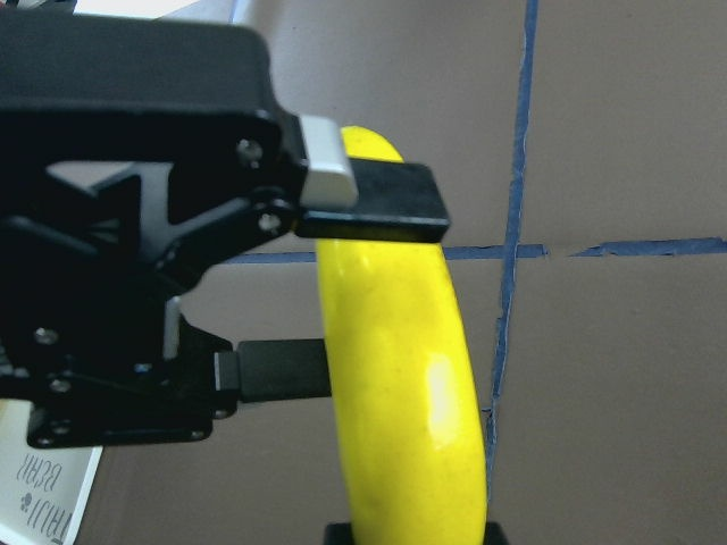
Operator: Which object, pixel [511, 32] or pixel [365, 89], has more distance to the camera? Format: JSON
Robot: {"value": "pixel [365, 89]"}
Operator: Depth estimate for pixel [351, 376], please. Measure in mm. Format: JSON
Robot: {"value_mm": 133}
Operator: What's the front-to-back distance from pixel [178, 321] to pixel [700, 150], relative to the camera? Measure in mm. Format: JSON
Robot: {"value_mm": 195}
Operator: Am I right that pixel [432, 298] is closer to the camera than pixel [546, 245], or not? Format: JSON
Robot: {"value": true}
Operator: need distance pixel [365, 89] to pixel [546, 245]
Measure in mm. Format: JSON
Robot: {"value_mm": 250}
